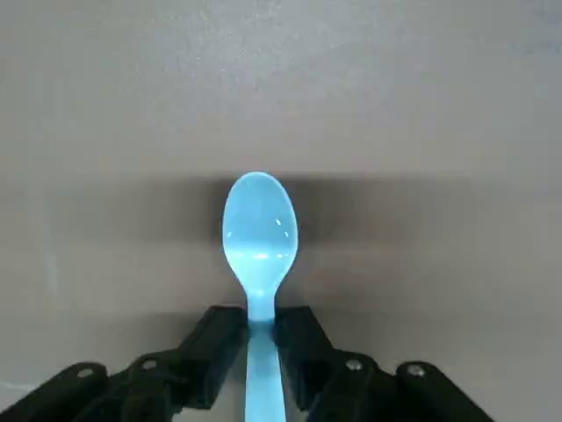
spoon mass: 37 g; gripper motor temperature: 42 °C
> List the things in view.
A spoon and black gripper fingers
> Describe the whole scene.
A light blue spoon stands out against a plain greyish surface, with its bowl pointing toward the top of the photo. Two black gripper fingers reach in from the bottom, one on each side of the handle. Blurry dark shadows or reflections show on the surface behind it.
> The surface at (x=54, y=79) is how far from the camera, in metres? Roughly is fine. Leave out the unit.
0.14
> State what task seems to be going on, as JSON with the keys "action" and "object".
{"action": "gripping", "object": "light blue spoon"}
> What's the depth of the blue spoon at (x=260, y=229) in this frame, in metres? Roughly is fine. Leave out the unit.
0.14
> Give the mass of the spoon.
37 g
